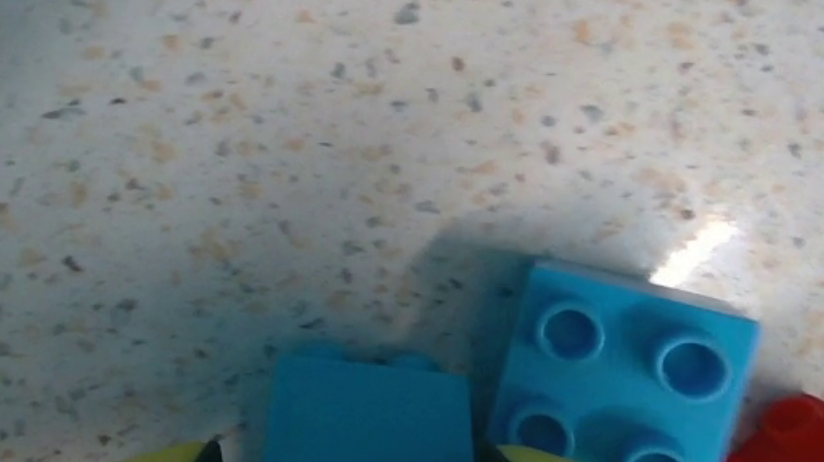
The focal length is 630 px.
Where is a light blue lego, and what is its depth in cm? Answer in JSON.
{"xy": [625, 374], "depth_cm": 9.7}
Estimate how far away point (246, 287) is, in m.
0.110
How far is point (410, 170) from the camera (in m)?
0.108
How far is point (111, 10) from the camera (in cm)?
10.2
